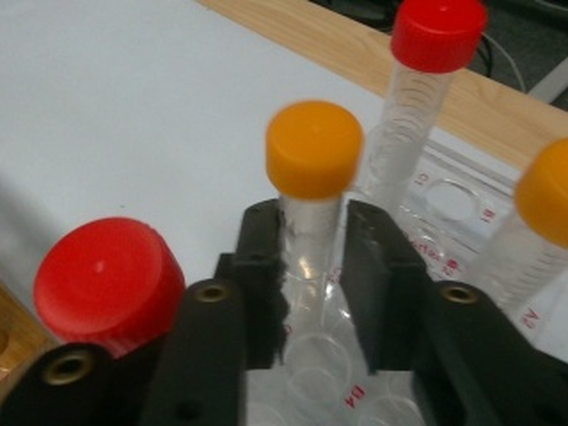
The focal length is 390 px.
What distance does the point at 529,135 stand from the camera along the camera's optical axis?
269 millimetres

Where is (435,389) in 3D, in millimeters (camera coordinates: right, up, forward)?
(27, -31, 68)

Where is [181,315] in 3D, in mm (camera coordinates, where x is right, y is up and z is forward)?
(-17, -17, 63)

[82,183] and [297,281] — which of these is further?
[82,183]

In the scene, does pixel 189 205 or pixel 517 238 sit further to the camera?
pixel 189 205

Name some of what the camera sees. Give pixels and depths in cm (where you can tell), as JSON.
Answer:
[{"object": "clear plastic rack", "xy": [451, 199]}, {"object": "red-capped tube", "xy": [110, 286]}, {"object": "orange-capped tube", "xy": [316, 149], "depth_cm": 6.7}]

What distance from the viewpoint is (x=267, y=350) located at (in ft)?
0.264

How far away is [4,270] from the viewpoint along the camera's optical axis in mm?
201

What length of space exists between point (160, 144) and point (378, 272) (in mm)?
210

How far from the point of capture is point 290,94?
10.82 inches

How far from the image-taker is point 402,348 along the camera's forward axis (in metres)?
0.081

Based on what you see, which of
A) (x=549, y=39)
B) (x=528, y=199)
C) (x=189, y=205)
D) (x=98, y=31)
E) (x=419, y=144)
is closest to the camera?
(x=528, y=199)

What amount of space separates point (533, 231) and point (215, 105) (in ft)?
0.763

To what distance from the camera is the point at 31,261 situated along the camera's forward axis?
20.4 cm

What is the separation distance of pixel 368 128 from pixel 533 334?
146 mm

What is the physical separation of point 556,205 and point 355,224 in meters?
0.039

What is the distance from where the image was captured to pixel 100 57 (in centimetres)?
31.3

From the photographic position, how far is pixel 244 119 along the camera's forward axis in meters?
0.262
